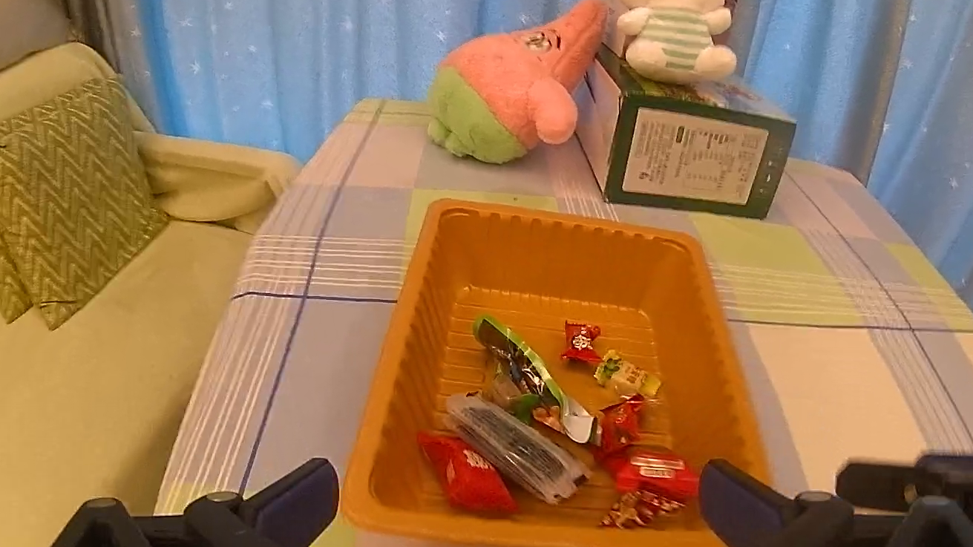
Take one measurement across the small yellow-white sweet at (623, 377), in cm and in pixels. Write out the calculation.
True size ≈ 4.6 cm
Edge pixels: (599, 363), (655, 396)
Size in pixels = √((655 − 599)² + (396 − 363)²) = 65 px
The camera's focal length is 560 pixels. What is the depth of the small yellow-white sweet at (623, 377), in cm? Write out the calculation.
Depth = focal length × true size ÷ size in pixels = 560 × 4.6 ÷ 65 = 39.6 cm
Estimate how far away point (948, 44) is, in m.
0.640
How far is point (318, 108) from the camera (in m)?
1.025
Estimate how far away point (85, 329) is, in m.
0.784
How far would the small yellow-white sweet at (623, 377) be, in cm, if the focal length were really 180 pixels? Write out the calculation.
Depth = focal length × true size ÷ size in pixels = 180 × 4.6 ÷ 65 = 12.7 cm
